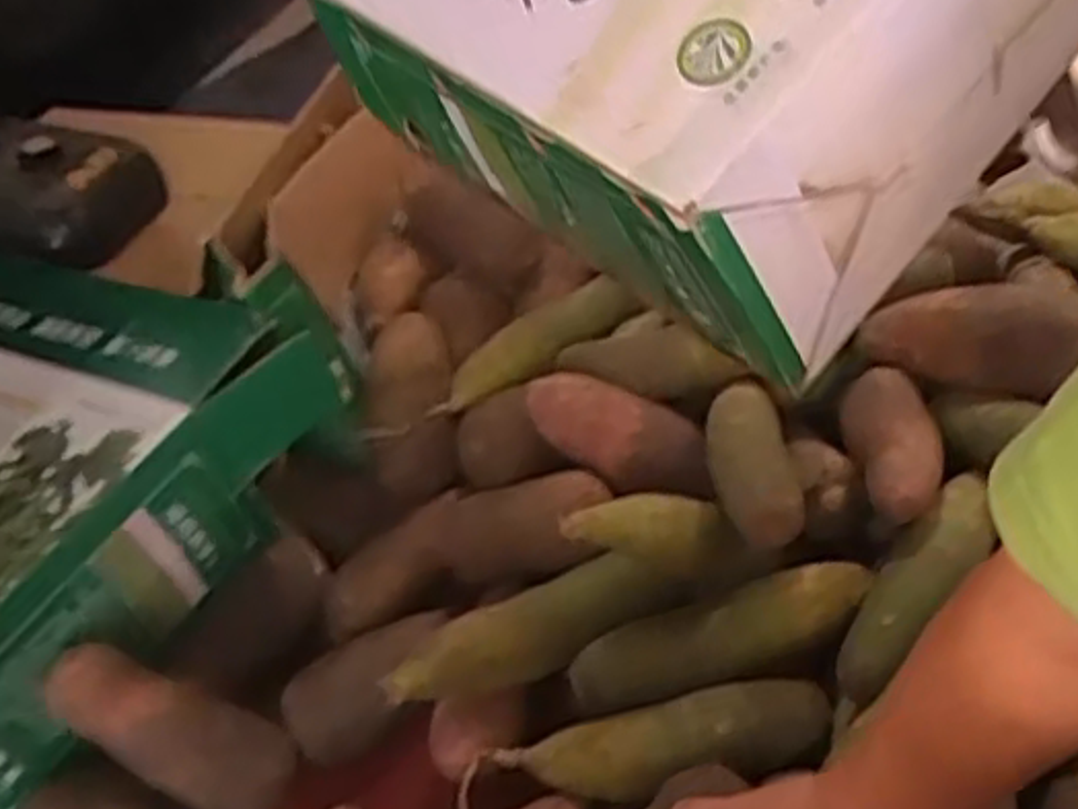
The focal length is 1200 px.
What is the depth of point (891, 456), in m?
0.798
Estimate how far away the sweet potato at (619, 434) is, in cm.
85.9
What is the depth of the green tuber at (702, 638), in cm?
78.8
